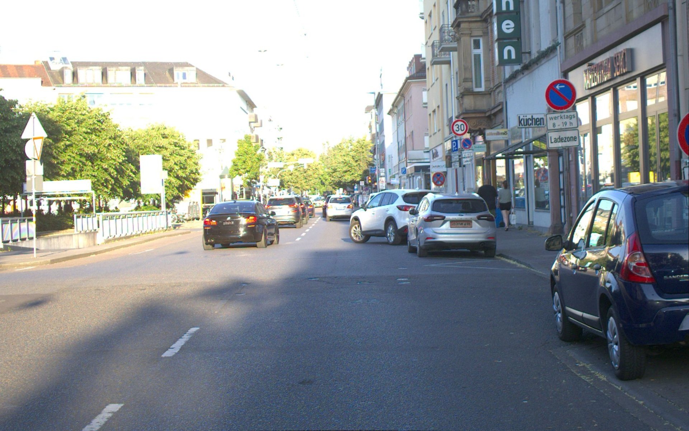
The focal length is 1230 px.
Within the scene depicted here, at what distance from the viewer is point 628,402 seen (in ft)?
30.1

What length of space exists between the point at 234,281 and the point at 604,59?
39.3 ft

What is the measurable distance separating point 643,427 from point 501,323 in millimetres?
5854

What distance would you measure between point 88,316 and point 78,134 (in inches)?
2323

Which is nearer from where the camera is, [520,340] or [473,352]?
[473,352]

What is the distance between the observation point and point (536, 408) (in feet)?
28.9

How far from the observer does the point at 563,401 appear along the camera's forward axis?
9.10 metres

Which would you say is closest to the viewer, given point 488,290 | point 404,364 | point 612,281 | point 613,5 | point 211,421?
point 211,421

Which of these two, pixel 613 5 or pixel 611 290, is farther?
pixel 613 5

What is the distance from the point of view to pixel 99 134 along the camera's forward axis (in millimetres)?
74261

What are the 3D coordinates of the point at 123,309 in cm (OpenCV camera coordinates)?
(-298, 133, 1681)

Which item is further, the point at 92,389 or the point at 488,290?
the point at 488,290

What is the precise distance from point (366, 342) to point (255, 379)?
8.49ft

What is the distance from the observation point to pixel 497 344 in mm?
12298

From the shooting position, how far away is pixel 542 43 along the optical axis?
38.5 meters

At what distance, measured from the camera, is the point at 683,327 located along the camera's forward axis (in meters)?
9.13

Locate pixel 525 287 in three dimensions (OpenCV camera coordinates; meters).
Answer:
(2.82, 1.16, 18.94)

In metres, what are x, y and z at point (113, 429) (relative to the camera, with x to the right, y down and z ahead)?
(-1.50, 1.41, 8.03)

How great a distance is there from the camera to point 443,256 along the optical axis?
1129 inches

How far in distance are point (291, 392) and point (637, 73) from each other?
58.5 ft

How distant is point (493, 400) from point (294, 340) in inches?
156

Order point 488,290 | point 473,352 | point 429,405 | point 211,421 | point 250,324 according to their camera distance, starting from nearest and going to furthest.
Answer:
point 211,421, point 429,405, point 473,352, point 250,324, point 488,290

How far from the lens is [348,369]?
10.7 meters
